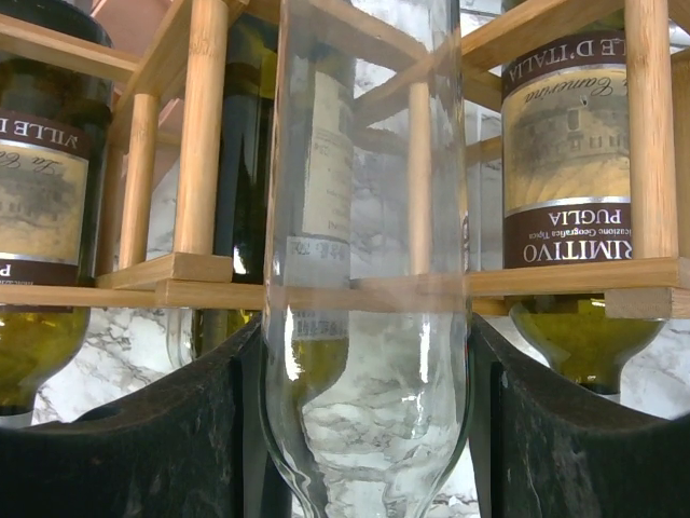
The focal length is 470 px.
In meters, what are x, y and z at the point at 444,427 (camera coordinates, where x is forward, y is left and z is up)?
(0.112, -0.024, -0.041)

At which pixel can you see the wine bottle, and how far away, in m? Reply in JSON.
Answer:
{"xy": [367, 248], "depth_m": 0.116}

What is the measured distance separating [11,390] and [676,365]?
426mm

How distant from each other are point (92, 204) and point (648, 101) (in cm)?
27.6

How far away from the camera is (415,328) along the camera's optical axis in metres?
0.11

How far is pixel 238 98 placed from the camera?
0.21 m

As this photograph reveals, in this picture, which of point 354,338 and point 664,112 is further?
point 664,112

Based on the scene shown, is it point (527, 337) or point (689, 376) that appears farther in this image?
point (689, 376)

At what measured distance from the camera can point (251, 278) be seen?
7.89 inches

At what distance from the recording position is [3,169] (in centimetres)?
24.8

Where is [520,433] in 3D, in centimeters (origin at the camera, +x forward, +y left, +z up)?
(7.5, -2.9, -2.9)

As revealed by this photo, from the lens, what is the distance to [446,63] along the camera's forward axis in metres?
0.13

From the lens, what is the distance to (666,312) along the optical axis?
0.12 m

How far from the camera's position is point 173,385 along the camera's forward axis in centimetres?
9.3

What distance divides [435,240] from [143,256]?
182mm

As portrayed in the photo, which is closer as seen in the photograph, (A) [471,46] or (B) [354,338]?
(B) [354,338]

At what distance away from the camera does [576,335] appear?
19.3 centimetres

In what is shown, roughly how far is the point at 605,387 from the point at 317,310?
14.9 centimetres
